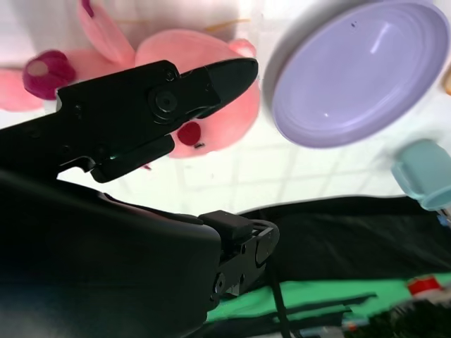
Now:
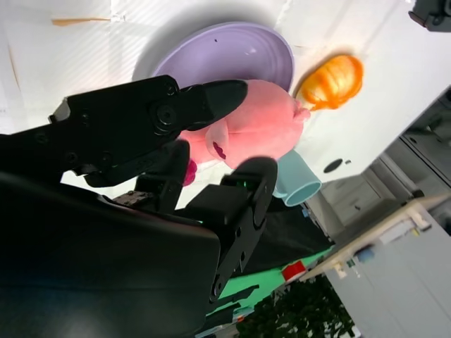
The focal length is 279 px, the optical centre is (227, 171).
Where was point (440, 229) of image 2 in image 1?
out of view
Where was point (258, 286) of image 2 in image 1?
[375, 294]
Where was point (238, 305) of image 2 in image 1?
[349, 310]
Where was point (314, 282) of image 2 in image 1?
[448, 307]
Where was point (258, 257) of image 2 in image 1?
[377, 262]
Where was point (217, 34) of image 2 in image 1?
[354, 18]
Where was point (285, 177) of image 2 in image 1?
[422, 174]
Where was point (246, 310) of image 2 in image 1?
[356, 318]
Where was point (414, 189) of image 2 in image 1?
out of view
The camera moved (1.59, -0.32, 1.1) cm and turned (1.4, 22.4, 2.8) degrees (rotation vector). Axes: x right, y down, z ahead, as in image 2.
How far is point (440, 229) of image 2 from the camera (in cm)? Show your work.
Same point in image 1: out of view, so can't triangulate
Depth by eye ~ 177.8 cm
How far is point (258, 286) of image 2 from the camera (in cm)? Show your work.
Same point in image 1: (375, 294)
Lens distortion: small
Without the rotation = (375, 294) rotated by (-1.4, -22.4, -2.8) degrees = (260, 283)
Disparity in y = 283 - 286 = -3 px, too small to triangulate
Depth by eye ~ 111.2 cm
